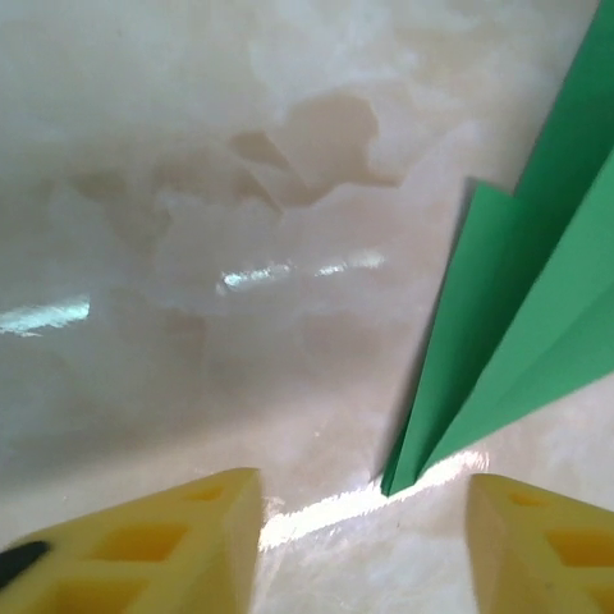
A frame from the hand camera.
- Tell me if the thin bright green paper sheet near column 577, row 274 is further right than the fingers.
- yes
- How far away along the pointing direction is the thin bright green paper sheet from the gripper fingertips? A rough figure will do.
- approx. 8 centimetres
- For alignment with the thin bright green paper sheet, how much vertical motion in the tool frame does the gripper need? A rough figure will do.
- up: 1 centimetre
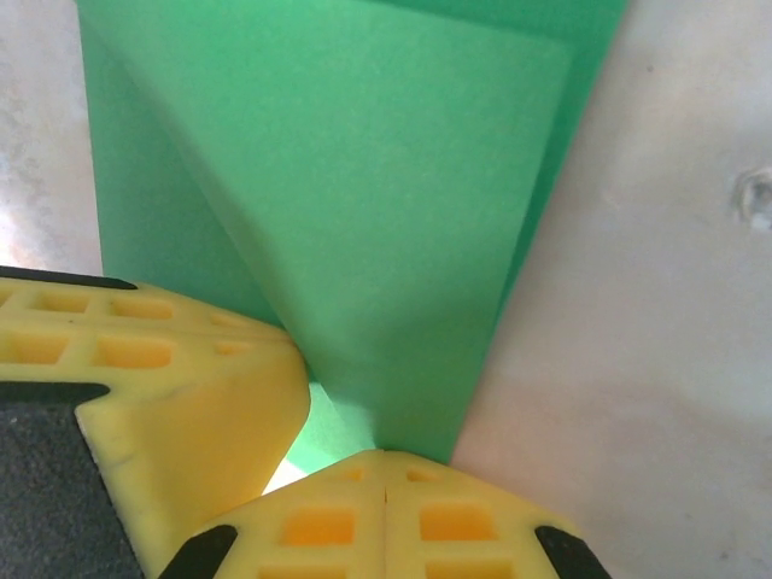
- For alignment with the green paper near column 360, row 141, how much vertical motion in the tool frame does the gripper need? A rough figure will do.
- up: 6 centimetres
